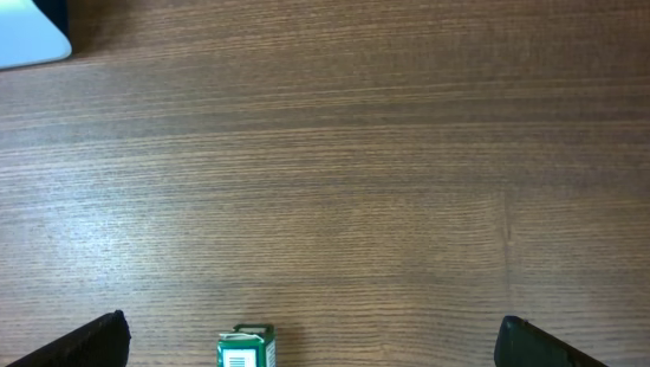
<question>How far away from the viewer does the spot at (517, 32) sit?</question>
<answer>254 millimeters</answer>
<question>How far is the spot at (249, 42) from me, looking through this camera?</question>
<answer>261 millimeters</answer>
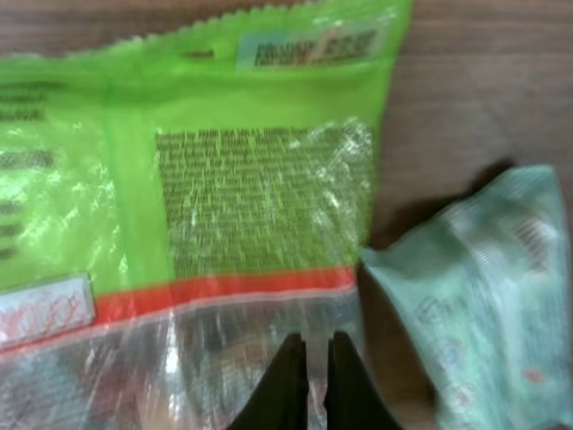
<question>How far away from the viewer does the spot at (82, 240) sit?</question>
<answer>92 millimeters</answer>
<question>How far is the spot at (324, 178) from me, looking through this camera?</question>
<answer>108 millimeters</answer>
